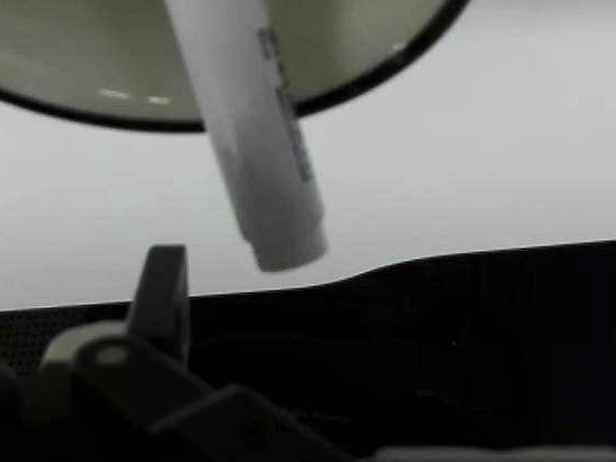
What's the distance to the spot at pixel (417, 239) from the camera position? A rough figure will do.
40 cm

For this image, determine the depth of the spot at pixel (96, 69). A rough figure will do.
14 cm

Of the spot at pixel (152, 272) and the spot at pixel (441, 64), which sits deeper in the scene?
the spot at pixel (441, 64)

From where this photo was taken, how far away is the spot at pixel (338, 139)? A rough figure will do.
32 cm

If you measured straight from the spot at pixel (96, 69) to the spot at pixel (441, 64) with a ruler, what would you get? A rough figure will do.
16 cm

Is the spot at pixel (394, 274) set back farther from the camera than the spot at pixel (66, 127)?
yes

Find the real distance, not the image one, between the spot at pixel (66, 127) and the spot at pixel (394, 274). A rough figure will do.
35 cm

